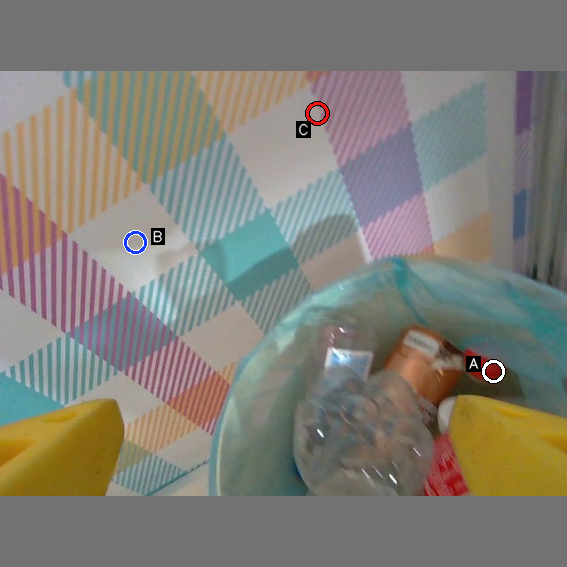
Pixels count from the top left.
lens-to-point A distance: 262mm
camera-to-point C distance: 331mm
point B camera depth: 348mm
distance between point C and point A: 271mm
